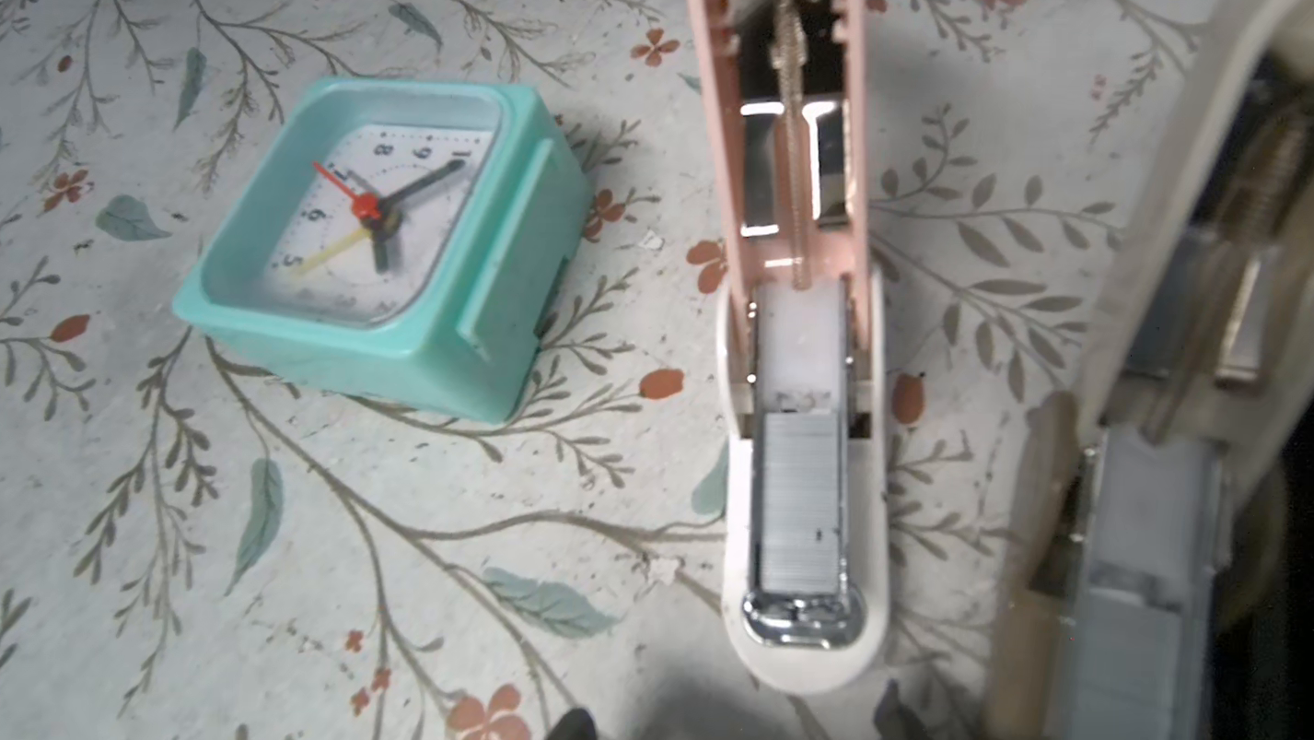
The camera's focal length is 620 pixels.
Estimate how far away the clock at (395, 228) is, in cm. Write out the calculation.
Real size ≈ 6.6 cm
Opposite edges: (254, 175), (555, 289)
Size in pixels = √((555 - 254)² + (289 - 175)²) = 322 px
Distance from the camera = focal length · real size / size in pixels = 620 · 6.6 / 322 = 12.7 cm
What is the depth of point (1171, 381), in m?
0.080
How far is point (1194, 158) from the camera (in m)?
0.064
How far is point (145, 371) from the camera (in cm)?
15.6
